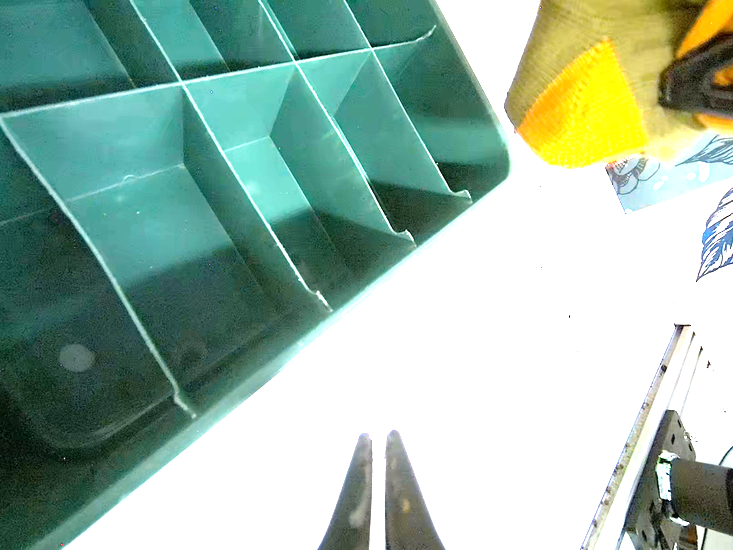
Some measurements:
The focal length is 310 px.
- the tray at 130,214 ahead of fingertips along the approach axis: 105 millimeters
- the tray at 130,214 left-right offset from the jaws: 135 millimeters to the left
